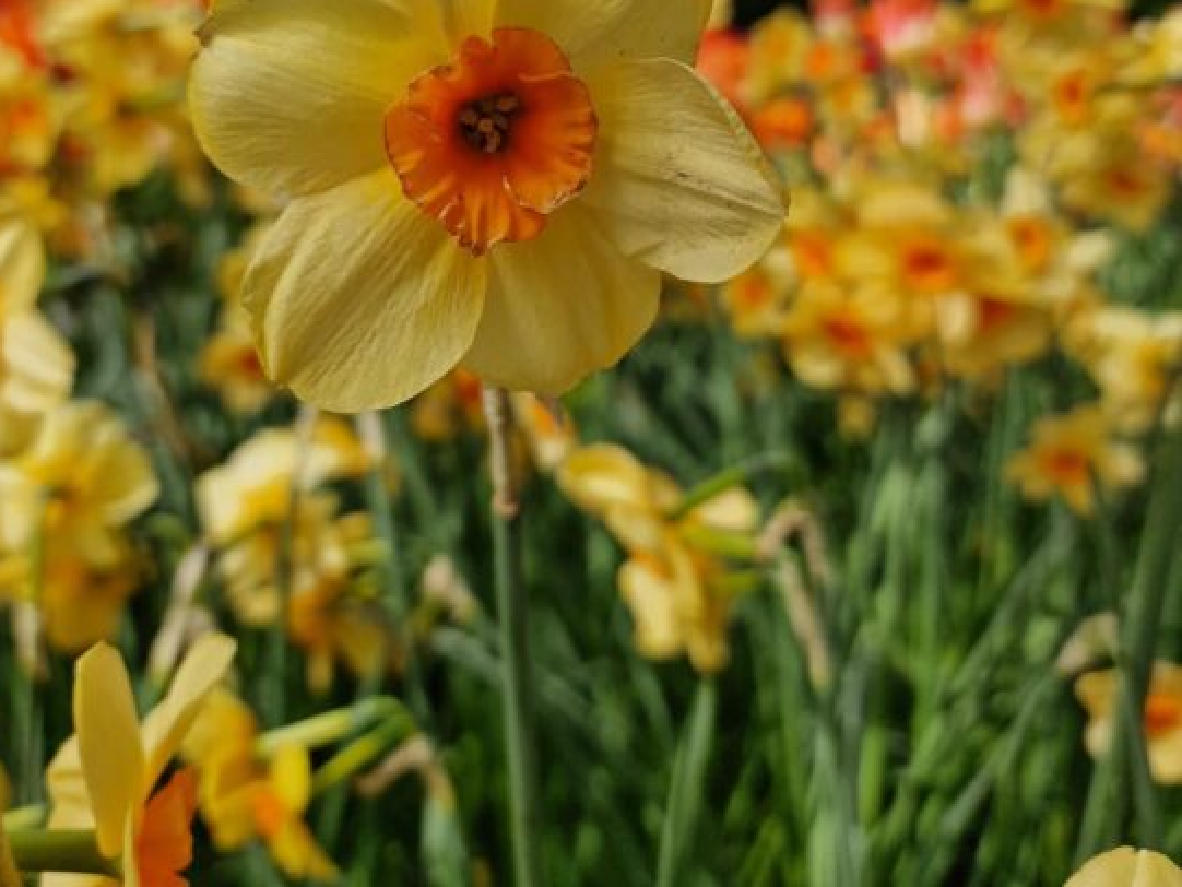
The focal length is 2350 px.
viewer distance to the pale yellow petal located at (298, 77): 30 cm
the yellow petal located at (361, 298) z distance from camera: 30 cm
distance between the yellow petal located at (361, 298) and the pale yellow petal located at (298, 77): 3 cm
